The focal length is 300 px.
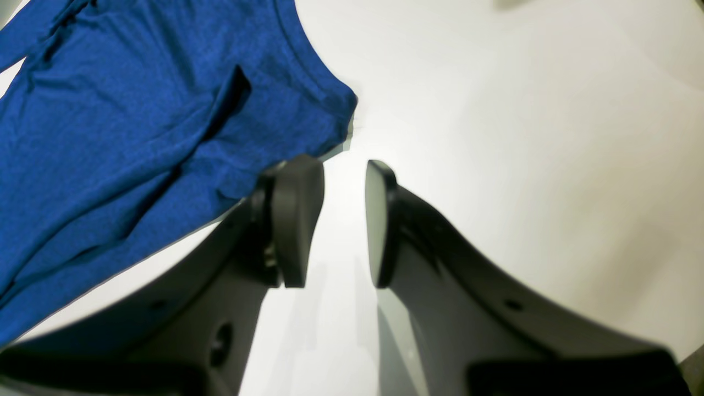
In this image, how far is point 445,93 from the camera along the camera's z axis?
0.19m

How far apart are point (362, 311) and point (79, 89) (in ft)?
1.23

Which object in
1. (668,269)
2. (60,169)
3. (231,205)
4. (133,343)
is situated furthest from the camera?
(60,169)

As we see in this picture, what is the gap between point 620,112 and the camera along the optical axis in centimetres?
15.6

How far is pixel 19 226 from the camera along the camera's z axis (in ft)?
0.99

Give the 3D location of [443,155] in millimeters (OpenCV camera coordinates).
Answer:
(55, -26, 181)

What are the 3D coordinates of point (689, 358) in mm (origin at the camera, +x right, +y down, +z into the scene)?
(150, 71, 129)

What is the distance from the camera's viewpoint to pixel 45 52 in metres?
0.35

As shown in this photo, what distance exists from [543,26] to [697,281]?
5.99 inches

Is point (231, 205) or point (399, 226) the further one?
point (231, 205)

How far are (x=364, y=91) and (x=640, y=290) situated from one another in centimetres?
18.4

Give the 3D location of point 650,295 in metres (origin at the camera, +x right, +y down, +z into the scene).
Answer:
(0.140, 0.045, 0.138)

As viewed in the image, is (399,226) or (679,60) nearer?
(399,226)

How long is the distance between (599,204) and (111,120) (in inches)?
15.37

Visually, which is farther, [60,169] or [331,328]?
[60,169]

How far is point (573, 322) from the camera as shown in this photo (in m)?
0.05

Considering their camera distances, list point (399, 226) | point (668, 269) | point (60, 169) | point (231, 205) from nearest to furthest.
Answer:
1. point (399, 226)
2. point (668, 269)
3. point (231, 205)
4. point (60, 169)

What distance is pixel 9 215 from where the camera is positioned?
312mm

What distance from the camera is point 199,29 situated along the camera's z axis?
27.0cm

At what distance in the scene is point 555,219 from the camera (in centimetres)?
15.6

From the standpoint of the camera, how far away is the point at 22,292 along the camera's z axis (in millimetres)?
277

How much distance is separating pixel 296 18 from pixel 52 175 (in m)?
0.29

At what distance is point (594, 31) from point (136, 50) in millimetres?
379
